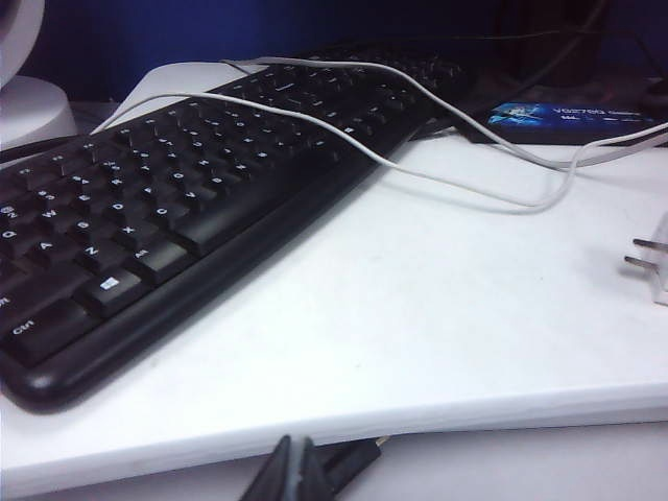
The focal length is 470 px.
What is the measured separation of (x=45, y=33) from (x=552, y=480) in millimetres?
610

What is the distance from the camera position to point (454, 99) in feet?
1.38

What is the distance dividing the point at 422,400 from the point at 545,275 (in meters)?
0.11

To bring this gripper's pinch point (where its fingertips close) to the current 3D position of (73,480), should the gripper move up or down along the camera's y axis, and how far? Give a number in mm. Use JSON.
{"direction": "down", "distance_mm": 42}

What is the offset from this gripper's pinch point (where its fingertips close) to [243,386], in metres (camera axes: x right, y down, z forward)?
(-0.030, 0.016, 0.093)

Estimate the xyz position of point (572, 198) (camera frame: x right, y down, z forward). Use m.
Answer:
(0.153, -0.035, 0.318)

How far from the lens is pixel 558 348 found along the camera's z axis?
0.21 meters

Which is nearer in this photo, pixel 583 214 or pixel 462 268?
pixel 462 268

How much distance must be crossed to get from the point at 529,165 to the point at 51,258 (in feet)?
1.02

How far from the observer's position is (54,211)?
0.756 feet

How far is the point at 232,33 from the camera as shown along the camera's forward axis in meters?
0.52

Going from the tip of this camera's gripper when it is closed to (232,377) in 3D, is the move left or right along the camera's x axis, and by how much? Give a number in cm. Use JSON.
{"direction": "left", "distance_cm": 3.5}

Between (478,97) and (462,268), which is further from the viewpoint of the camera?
(478,97)

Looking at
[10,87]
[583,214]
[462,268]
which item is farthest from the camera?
[10,87]

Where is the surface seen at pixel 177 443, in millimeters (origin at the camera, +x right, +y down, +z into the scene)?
(-59, 69, 171)

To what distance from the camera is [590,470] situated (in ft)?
0.70

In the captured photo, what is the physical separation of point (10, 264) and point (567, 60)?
489mm

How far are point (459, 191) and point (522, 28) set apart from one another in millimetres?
264

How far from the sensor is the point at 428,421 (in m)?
0.19

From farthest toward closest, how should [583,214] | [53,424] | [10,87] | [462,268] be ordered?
[10,87]
[583,214]
[462,268]
[53,424]

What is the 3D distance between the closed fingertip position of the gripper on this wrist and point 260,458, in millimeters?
109

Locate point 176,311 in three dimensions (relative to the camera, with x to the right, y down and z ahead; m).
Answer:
(-0.072, 0.026, 0.205)

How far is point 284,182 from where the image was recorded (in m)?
0.27

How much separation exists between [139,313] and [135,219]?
5.5cm

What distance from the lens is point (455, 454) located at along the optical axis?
21.9 centimetres

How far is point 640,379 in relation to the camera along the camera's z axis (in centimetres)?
19.8

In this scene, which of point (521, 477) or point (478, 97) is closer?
point (521, 477)
